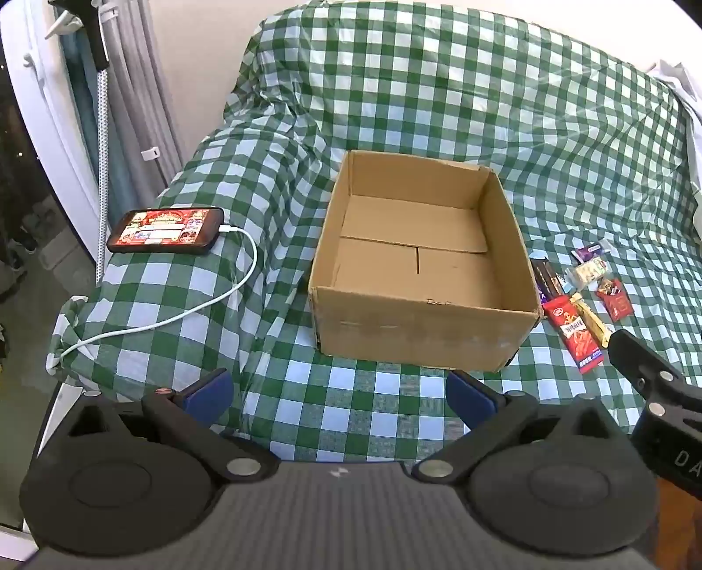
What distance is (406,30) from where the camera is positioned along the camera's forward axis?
52.2cm

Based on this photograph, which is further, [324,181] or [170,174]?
[170,174]

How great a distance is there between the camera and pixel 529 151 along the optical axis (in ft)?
1.932

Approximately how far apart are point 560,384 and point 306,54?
0.798 meters

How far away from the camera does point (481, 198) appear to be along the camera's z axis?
0.592m

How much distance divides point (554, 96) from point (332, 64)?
52.4 centimetres

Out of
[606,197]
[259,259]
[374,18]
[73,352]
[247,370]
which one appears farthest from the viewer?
[606,197]

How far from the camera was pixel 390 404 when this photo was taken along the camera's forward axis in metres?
0.409

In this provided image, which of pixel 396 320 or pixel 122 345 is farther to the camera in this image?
pixel 396 320

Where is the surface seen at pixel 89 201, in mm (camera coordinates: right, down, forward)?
(-842, -306, 817)

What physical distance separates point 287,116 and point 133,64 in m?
0.523

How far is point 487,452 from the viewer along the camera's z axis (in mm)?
63

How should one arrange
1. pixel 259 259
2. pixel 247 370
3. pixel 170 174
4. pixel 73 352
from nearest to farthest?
pixel 73 352
pixel 247 370
pixel 259 259
pixel 170 174

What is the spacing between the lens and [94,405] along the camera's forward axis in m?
0.071

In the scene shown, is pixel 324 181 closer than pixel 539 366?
No

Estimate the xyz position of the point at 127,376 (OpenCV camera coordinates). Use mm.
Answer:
(-210, 82, 262)

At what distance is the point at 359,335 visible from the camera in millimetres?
412

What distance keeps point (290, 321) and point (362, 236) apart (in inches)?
7.87

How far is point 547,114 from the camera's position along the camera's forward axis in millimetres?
569

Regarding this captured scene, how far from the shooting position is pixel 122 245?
35.5 centimetres

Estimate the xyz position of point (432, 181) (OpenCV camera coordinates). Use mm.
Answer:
(175, -214, 585)

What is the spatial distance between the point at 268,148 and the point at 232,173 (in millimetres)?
120

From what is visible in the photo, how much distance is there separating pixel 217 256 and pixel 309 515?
15.17 inches
